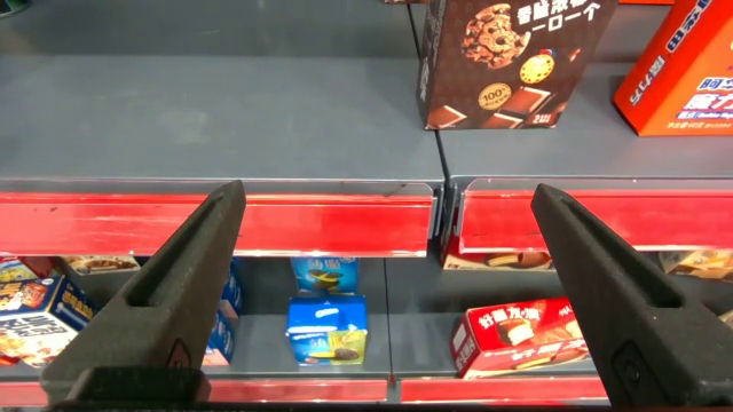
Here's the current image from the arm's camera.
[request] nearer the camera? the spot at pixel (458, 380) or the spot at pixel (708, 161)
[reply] The spot at pixel (708, 161)
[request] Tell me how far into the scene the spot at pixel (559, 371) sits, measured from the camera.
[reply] 52.2 cm
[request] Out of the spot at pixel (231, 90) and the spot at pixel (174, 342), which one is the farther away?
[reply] The spot at pixel (231, 90)
